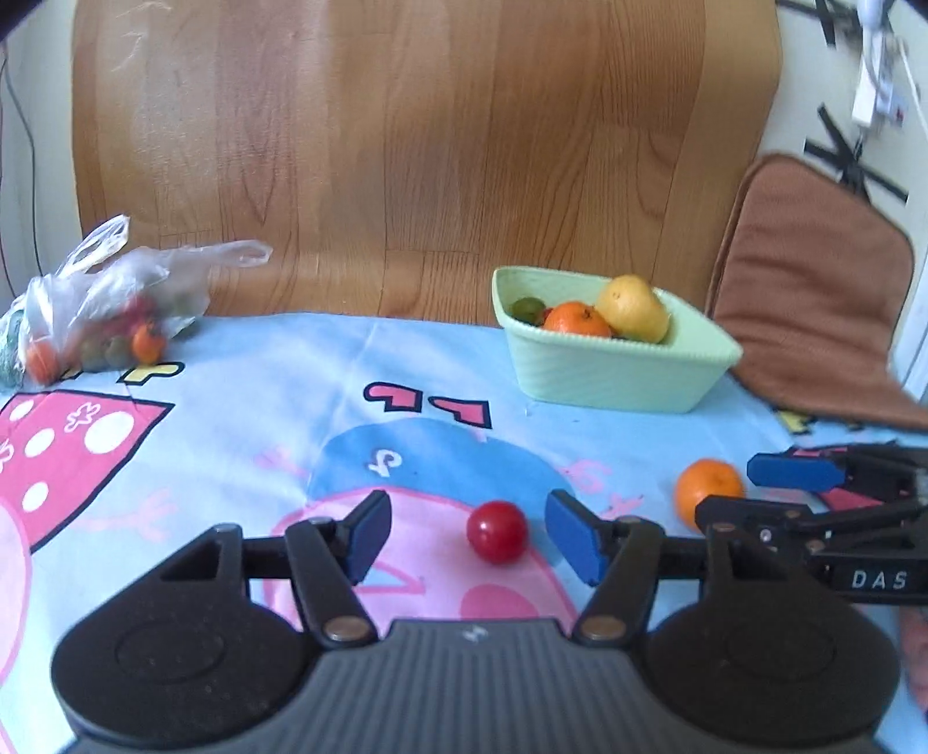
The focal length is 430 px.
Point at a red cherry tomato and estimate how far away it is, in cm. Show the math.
Position in the image: (497, 531)
Endpoints: (466, 533), (529, 533)
Size in pixels = 529 - 466 = 63 px
Physical size: about 2.5 cm
Distance = focal length * physical size / size in pixels = 430 * 2.5 / 63 = 17.1 cm
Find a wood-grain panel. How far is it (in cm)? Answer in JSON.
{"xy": [406, 145], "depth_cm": 32.4}
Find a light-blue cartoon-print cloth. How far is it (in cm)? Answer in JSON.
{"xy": [243, 377], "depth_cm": 26.5}
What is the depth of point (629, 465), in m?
0.227
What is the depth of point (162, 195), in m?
0.331
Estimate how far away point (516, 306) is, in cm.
36.9
